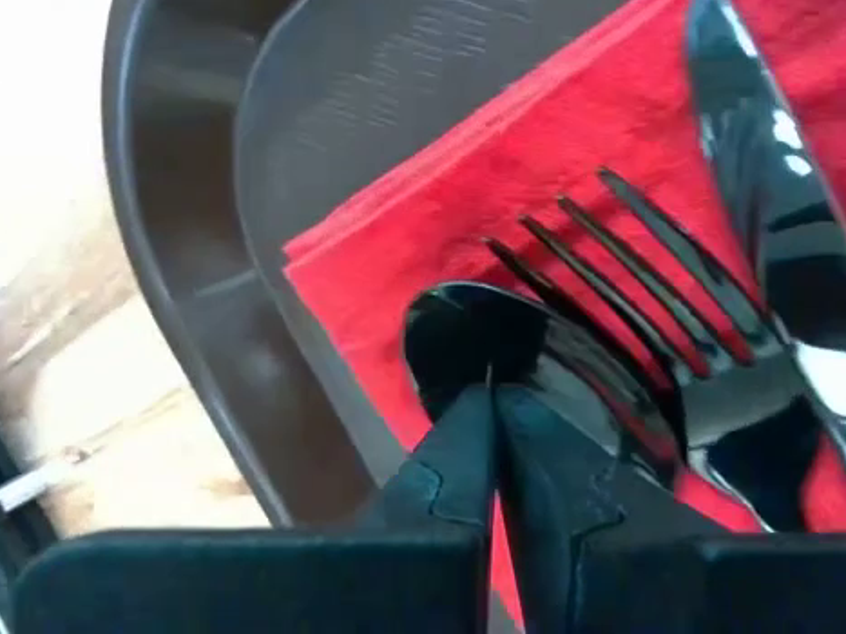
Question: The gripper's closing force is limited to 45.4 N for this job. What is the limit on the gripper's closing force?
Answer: 45.4 N

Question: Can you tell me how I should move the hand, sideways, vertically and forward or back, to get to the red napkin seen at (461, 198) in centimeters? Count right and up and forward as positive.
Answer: (-0.8, 3.9, 0.3)

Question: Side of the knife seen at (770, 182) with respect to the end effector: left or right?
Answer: right

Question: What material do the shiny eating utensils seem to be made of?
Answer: metal

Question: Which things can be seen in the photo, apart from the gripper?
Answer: spoon, fork, knife, red napkin, dark tray

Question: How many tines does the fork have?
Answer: four

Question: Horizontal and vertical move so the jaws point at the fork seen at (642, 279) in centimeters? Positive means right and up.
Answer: (2.1, 2.8)

